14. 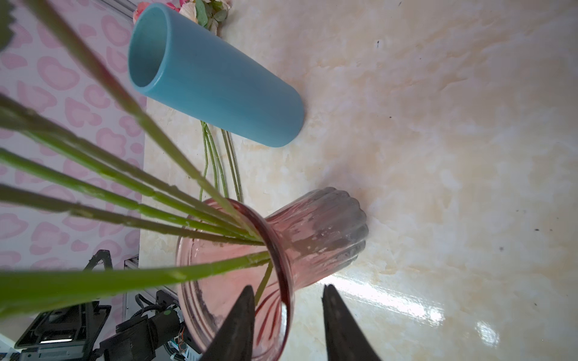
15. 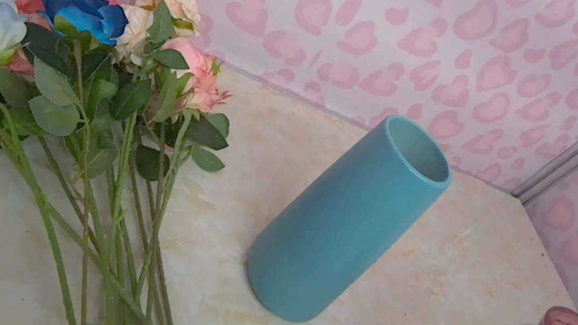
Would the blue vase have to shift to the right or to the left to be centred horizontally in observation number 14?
right
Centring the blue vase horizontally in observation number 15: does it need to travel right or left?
left
